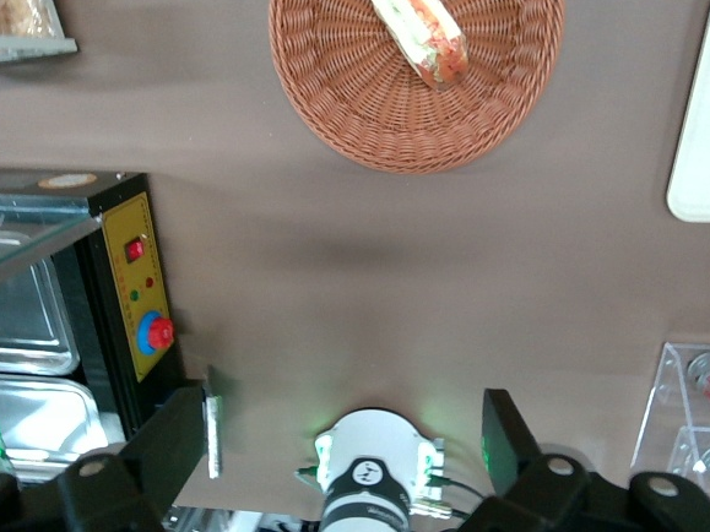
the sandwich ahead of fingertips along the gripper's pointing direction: 324 millimetres
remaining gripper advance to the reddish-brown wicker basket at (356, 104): 416 millimetres
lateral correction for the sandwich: right: 45 millimetres
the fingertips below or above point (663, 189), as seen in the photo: below
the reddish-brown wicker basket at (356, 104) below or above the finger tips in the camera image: above
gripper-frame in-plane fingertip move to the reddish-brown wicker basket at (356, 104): left: 16 millimetres, up: 147 millimetres
